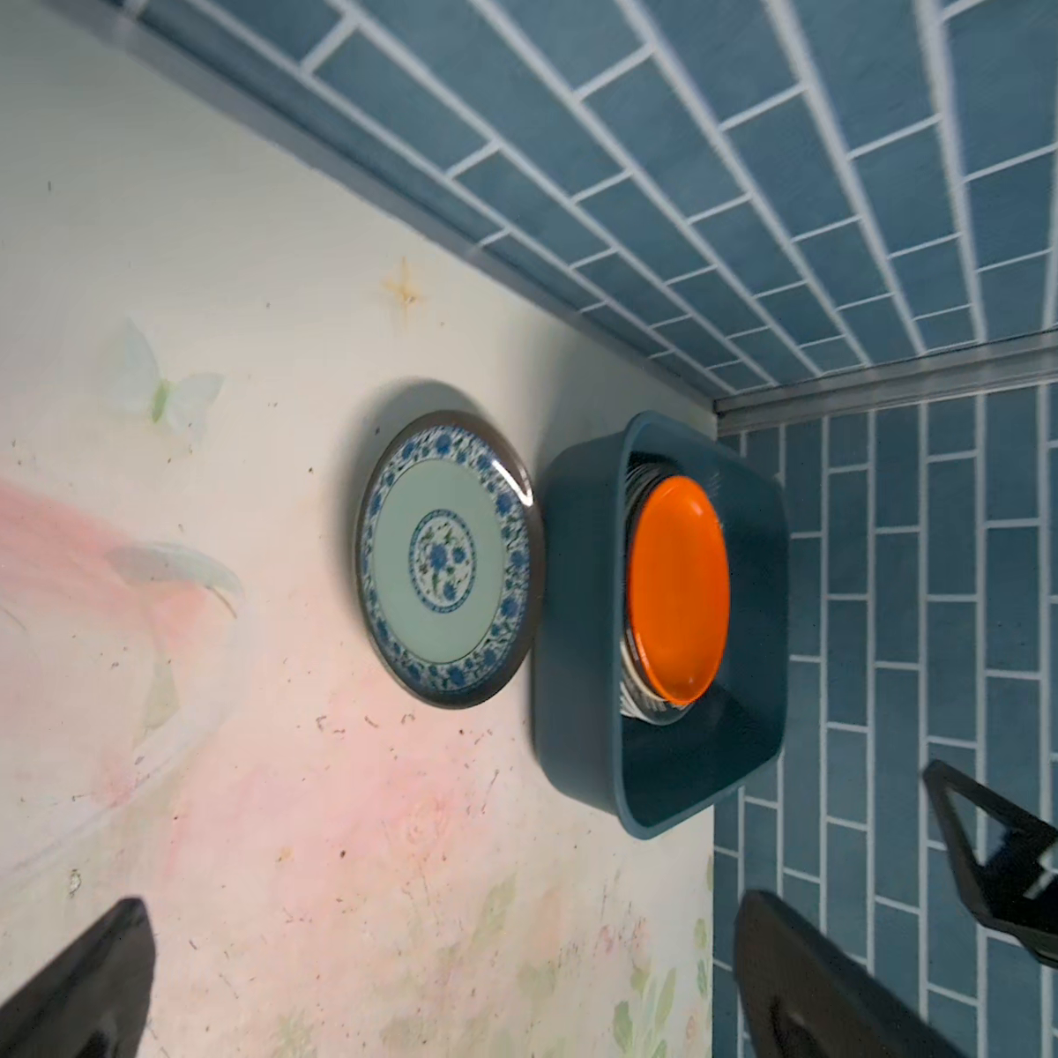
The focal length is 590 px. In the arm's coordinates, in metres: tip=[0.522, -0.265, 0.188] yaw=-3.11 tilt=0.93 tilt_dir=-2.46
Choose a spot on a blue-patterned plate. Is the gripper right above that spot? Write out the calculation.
Blue-patterned plate: pixel (449, 548)
Spot straight below the gripper: (83, 749)
Offset right in the picture ≈ 0.178 m
Offset up in the picture ≈ 0.074 m
Picture right, in the arm's axes = (cos(yaw), sin(yaw)) = (cos(-3.11), sin(-3.11)) = (-1.000, -0.032)
Picture up, in the arm's axes = (-sin(yaw), cos(yaw)) = (0.032, -1.000)
Move = offset right × picture right + offset up × picture up = 0.178 × (-1.000, -0.032) + 0.074 × (0.032, -1.000) = (-0.176, -0.080) m
Target = tip + move = (0.522, -0.265) + (-0.176, -0.080) = (0.346, -0.345) m
Length of the move = √((-0.176)² + (-0.080)²) = 0.193 m
Lined up (within 0.02 m)? 0.193 ≥ 0.02, so no
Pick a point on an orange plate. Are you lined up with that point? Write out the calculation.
Orange plate: pixel (678, 556)
Spot straight below the gripper: (83, 749)
Offset right in the picture ≈ 0.370 m
Offset up in the picture ≈ 0.076 m
Picture right, in the arm's axes = (cos(yaw), sin(yaw)) = (cos(-3.11), sin(-3.11)) = (-1.000, -0.032)
Picture up, in the arm's axes = (-sin(yaw), cos(yaw)) = (0.032, -1.000)
Move = offset right × picture right + offset up × picture up = 0.370 × (-1.000, -0.032) + 0.076 × (0.032, -1.000) = (-0.368, -0.088) m
Target = tip + move = (0.522, -0.265) + (-0.368, -0.088) = (0.154, -0.353) m
Length of the move = √((-0.368)² + (-0.088)²) = 0.378 m
Lined up (within 0.02 m)? 0.378 ≥ 0.02, so no
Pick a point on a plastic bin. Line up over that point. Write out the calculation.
Plastic bin: pixel (649, 773)
Spot straight below the gripper: (83, 749)
Offset right in the picture ≈ 0.390 m
Offset up in the picture ≈ -0.080 m
Picture right, in the arm's axes = (cos(yaw), sin(yaw)) = (cos(-3.11), sin(-3.11)) = (-1.000, -0.032)
Picture up, in the arm's axes = (-sin(yaw), cos(yaw)) = (0.032, -1.000)
Move = offset right × picture right + offset up × picture up = 0.390 × (-1.000, -0.032) + (-0.080) × (0.032, -1.000) = (-0.393, 0.068) m
Target = tip + move = (0.522, -0.265) + (-0.393, 0.068) = (0.129, -0.197) m
Length of the move = √((-0.393)² + 0.068²) = 0.399 m
Lined up before moving (within 0.02 m)? 0.399 ≥ 0.02, so no
